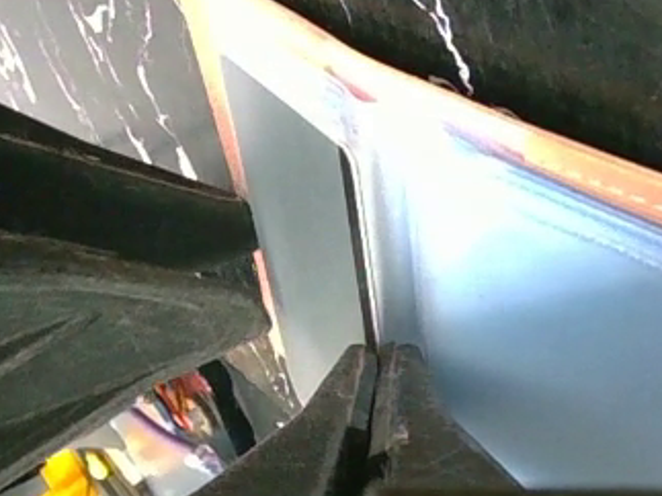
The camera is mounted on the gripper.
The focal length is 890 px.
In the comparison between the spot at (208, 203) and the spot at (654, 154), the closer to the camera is the spot at (654, 154).
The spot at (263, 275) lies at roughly 20.9 cm from the camera.
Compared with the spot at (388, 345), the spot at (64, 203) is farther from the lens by 4.9 cm.
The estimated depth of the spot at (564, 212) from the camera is 10.9 cm.
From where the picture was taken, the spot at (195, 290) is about 17.9 cm away.
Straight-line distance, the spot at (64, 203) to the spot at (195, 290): 3.8 cm.
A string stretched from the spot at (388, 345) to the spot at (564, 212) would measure 4.7 cm.
